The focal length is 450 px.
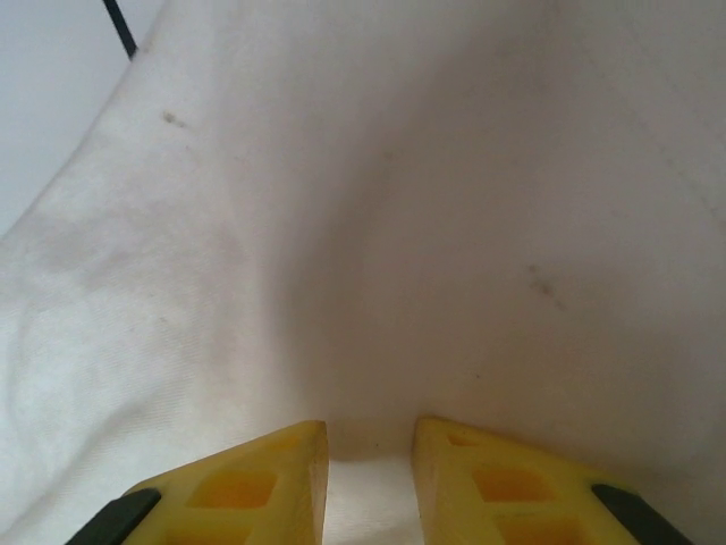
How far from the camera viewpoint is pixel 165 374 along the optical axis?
0.395 ft

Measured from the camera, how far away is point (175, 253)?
112 mm

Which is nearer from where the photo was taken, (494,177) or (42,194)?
(494,177)

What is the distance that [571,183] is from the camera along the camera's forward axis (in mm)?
74

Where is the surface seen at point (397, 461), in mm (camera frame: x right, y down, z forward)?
(8, 40, 97)

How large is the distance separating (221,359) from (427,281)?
57 millimetres

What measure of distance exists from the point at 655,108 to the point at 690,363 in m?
0.041

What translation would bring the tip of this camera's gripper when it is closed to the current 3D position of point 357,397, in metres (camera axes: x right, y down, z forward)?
(-0.003, -0.008, 0.004)

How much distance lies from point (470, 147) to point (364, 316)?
0.038 meters

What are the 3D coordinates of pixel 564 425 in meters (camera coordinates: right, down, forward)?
(0.036, 0.026, 0.079)

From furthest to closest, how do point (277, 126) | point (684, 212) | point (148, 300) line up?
point (148, 300), point (277, 126), point (684, 212)

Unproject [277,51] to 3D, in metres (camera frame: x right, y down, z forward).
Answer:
(-0.018, -0.048, 0.095)

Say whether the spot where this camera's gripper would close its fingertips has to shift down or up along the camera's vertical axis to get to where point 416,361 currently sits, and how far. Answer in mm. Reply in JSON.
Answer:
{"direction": "up", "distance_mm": 18}

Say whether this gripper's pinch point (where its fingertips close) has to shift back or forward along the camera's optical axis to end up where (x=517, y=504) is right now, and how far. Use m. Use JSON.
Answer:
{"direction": "back", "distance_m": 0.034}

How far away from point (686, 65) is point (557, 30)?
0.020 m

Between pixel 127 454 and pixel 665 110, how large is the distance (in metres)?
0.155

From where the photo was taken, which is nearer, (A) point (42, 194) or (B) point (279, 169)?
(B) point (279, 169)

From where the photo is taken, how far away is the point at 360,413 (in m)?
0.098

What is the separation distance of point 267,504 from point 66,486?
0.415ft

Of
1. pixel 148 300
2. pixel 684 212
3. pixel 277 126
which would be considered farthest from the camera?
pixel 148 300

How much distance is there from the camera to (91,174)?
122mm

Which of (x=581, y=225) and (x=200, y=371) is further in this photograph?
(x=200, y=371)

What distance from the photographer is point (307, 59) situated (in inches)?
3.62

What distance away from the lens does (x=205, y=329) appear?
0.111m

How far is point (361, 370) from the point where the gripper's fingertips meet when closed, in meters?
0.015

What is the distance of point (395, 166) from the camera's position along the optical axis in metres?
0.085

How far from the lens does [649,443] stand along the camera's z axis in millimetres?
74
